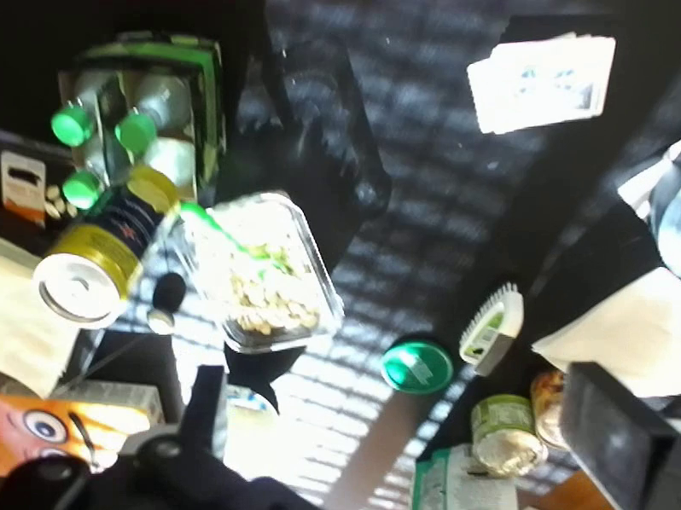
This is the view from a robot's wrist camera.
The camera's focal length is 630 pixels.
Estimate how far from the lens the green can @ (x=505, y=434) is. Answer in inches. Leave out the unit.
29.8

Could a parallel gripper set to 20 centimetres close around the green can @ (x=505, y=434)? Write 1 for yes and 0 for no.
1

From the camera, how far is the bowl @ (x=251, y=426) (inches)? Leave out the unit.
33.4

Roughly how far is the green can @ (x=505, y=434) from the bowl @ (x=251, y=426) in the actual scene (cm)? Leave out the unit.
32.5

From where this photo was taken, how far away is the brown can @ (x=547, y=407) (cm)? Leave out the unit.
74.1

